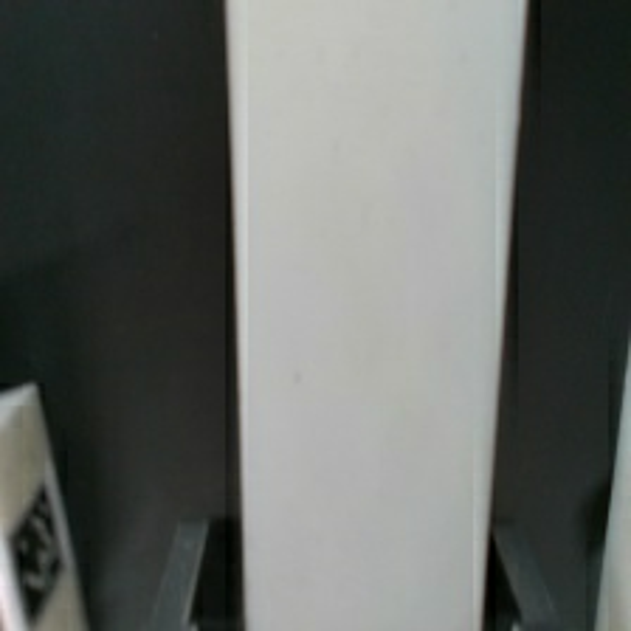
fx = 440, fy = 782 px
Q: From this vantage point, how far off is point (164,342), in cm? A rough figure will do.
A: 16cm
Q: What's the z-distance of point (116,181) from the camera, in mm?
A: 147mm
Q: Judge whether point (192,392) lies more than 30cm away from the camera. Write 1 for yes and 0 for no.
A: 0
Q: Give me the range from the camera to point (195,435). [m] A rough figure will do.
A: 0.16m
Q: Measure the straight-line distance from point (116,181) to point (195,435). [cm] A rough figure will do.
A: 6cm
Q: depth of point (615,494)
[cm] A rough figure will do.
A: 18cm
